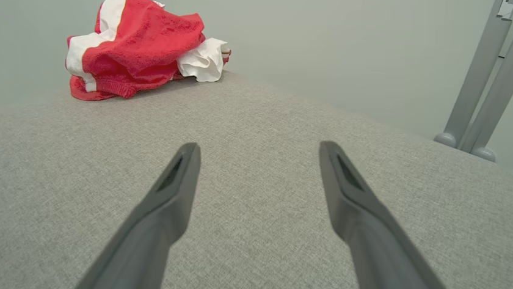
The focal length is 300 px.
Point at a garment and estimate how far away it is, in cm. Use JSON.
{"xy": [135, 48], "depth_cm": 39.2}
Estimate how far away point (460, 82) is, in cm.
55.7
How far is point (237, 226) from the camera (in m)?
0.221
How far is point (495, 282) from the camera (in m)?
0.185
